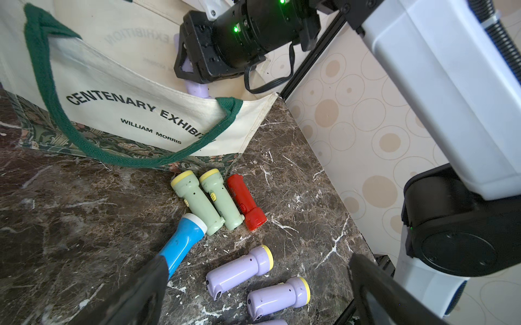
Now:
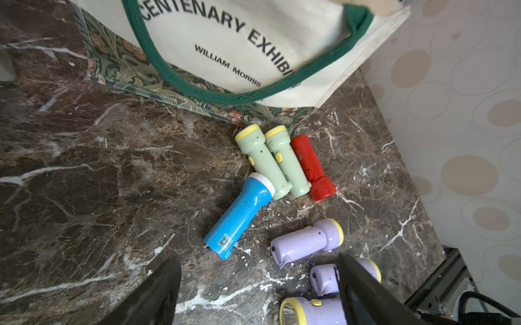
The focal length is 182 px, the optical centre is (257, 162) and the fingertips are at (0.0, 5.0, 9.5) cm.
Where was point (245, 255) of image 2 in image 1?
[180, 293]
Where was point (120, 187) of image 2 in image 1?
[45, 245]
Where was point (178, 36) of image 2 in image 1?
[105, 113]
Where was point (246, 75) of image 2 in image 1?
[168, 137]
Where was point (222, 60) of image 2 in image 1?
[145, 128]
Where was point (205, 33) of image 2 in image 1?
[127, 112]
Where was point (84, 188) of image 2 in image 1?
[3, 252]
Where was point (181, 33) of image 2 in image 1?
[107, 112]
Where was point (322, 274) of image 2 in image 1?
[255, 298]
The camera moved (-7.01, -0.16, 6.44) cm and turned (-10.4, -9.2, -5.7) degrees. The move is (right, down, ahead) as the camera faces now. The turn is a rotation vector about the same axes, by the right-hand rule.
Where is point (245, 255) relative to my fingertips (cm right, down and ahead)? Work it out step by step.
Match in image 1: (180, 293)
Lens distortion: small
With the camera's turn undone = (180, 293) rotated by (10.4, 9.2, 5.7) degrees = (209, 238)
Parallax in x = 209 − 245 = -36 px
Pixels from centre = 209 − 257 = -48 px
Depth = (focal length × move right − pixels from centre × move ahead) ÷ parallax = (182 × (-7.01) − (-48) × 6.44) ÷ (-36) = (-1275.82 − (-309.12)) ÷ (-36) = -966.7 ÷ (-36) = 26.9 cm
Right of the camera ≈ -1.8 cm
Down from the camera ≈ 12.9 cm
From the fingertips = (right, down, depth) − fingertips = (-1.8, 12.9, 26.9) − (0.0, 5.0, 9.5) = (-1.8, 7.9, 17.4) cm
Between the fingers? no
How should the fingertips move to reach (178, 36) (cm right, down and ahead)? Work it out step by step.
Match in image 1: (105, 113)
Lens distortion: small, but non-square pixels can throw off triangulation
Estimated depth ≈ 18.8 cm
Right of the camera ≈ -8.1 cm
Down from the camera ≈ -12.2 cm
From the fingertips = (right, down, depth) − fingertips = (-8.1, -12.2, 18.8) − (0.0, 5.0, 9.5) = (-8.1, -17.2, 9.3) cm
Between the fingers? no
